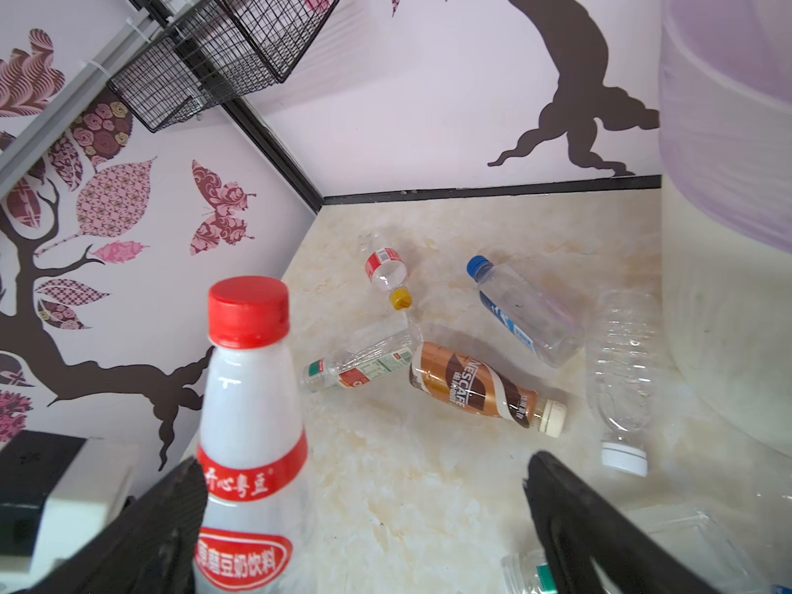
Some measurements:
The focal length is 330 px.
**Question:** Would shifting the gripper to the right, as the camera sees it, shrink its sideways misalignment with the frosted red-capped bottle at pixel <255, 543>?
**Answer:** no

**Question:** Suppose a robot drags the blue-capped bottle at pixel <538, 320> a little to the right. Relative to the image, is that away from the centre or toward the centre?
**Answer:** away from the centre

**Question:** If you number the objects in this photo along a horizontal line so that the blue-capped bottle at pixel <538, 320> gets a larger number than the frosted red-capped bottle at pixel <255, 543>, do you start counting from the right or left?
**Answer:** left

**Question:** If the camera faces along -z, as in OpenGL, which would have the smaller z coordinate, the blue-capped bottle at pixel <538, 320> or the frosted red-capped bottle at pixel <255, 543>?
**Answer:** the blue-capped bottle

